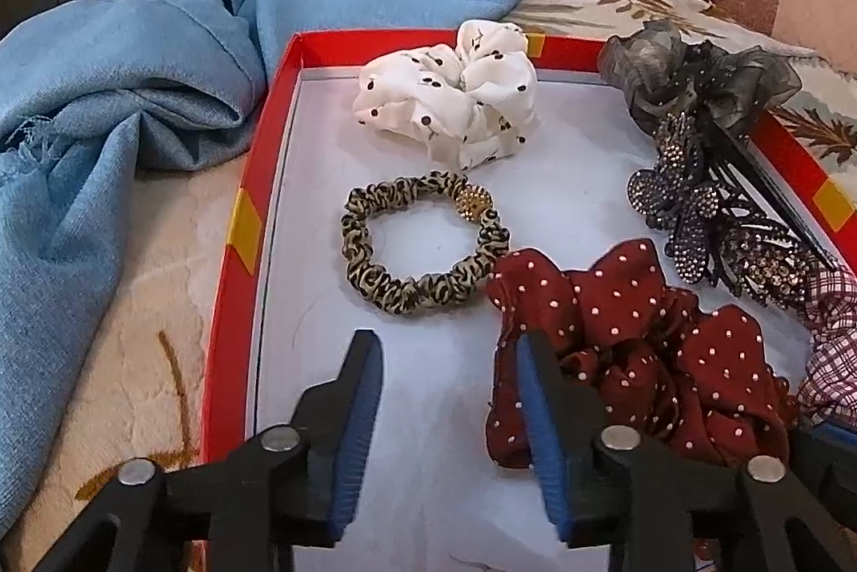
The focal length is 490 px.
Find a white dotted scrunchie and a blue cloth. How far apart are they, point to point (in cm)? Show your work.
White dotted scrunchie: pixel (448, 92), depth ≈ 18.1 cm
Blue cloth: pixel (80, 130), depth ≈ 17.4 cm
Offset across the image ≈ 16.7 cm
Depth offset = 18.1 − 17.4 = 0.7 cm
Straight-line distance = √(offset across the image² + depth offset²) = √(16.7² + 0.7²) = 16.7 cm
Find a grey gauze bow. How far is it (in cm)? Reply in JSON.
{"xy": [694, 72], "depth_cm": 21.9}
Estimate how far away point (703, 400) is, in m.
0.108
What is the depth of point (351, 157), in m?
0.211
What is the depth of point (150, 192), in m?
0.200
